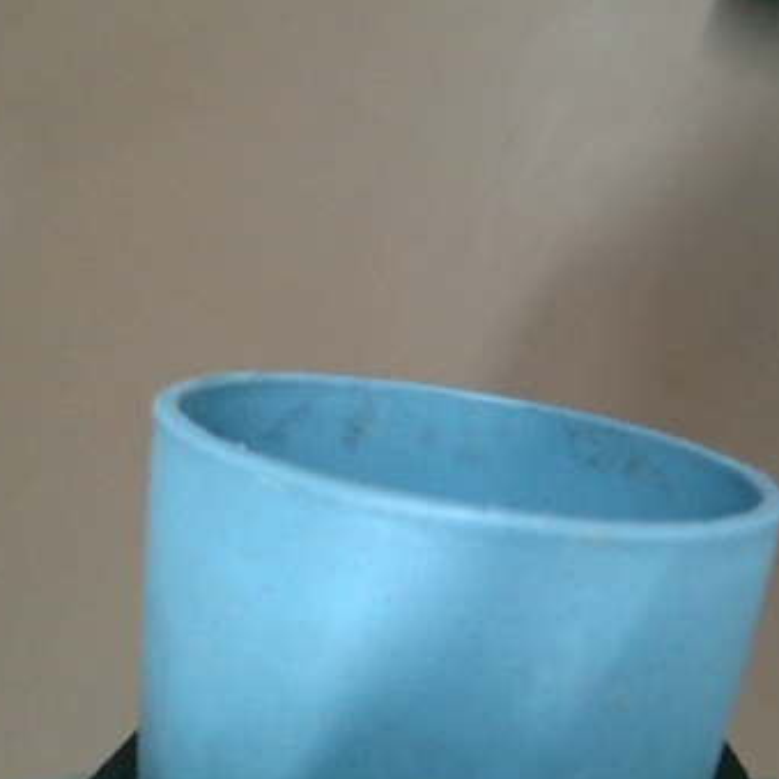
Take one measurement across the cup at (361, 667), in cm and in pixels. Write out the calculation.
True size ≈ 7.6 cm
Opposite edges: (144, 658), (737, 685)
Size in pixels = sqrt((737 - 144)^2 + (685 - 658)^2) = 594 px
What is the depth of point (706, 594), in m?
0.104
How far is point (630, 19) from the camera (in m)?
0.536
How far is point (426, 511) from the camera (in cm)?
8.9
